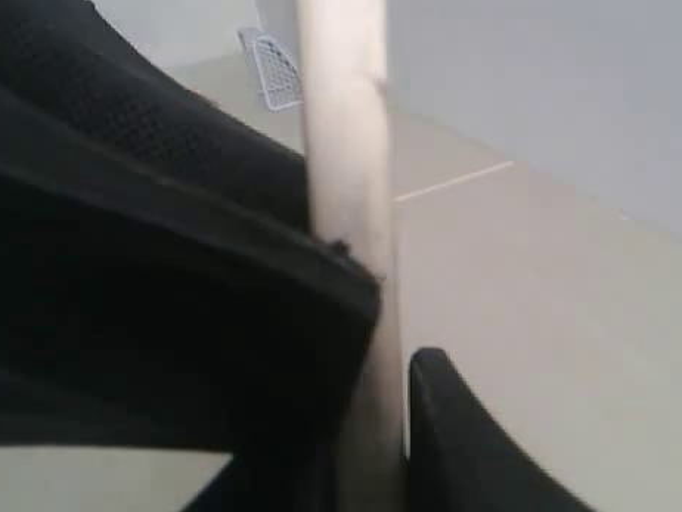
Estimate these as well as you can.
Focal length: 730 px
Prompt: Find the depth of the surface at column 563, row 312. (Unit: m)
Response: Close to 0.471 meters.

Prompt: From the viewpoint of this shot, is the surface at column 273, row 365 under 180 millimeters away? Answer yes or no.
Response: Yes

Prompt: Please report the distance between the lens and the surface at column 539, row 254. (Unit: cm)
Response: It's 54.4 centimeters away.

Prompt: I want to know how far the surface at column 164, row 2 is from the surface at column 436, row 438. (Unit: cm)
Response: Estimated: 149.3 centimeters.

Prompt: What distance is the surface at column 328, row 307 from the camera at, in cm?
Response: It's about 7.2 centimeters away.

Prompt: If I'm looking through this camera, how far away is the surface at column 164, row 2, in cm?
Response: The camera is 143.8 centimeters from the surface at column 164, row 2.

